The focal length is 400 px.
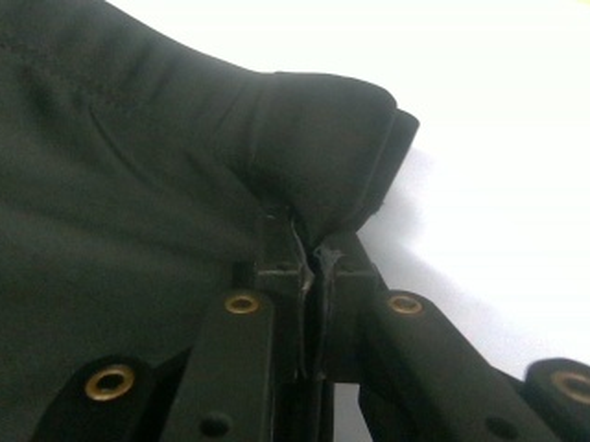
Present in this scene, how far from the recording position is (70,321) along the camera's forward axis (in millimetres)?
106

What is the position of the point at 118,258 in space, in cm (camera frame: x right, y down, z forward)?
(-5.0, 1.1, 10.9)

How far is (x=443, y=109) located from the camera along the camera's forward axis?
0.144 meters

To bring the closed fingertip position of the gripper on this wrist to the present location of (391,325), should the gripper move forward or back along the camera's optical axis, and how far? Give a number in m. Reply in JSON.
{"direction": "back", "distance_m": 0.048}

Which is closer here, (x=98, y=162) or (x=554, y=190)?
(x=98, y=162)

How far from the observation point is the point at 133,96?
112mm

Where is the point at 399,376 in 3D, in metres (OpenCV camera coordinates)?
(0.015, 0.022, 0.058)

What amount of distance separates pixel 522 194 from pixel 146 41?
0.419ft

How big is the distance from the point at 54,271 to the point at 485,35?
0.549ft

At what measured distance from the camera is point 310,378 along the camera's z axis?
0.080m

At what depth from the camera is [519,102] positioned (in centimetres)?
14.4

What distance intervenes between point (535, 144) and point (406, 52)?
55mm

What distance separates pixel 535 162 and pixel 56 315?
0.507 feet

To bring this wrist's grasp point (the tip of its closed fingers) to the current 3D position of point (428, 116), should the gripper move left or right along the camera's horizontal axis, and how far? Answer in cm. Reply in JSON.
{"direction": "right", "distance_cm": 4.7}

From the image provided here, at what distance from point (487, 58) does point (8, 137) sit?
6.40 inches

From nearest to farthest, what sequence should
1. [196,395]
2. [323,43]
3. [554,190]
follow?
[196,395] → [554,190] → [323,43]

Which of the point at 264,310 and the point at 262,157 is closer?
the point at 264,310

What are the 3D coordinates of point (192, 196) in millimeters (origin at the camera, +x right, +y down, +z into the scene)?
(-28, -7, 108)

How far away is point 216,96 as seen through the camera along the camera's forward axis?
0.366ft

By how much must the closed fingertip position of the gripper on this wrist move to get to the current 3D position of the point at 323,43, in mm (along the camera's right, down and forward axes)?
(12, -74, 42)

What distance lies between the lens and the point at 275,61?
0.505 ft

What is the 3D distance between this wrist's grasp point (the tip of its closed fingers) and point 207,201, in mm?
26

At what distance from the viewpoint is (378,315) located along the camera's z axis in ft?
0.221

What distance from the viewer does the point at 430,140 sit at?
5.53 inches

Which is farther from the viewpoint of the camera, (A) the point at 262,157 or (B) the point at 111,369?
(A) the point at 262,157

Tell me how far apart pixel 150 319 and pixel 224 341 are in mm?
52

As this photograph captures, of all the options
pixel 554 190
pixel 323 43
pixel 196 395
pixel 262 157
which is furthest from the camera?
pixel 323 43
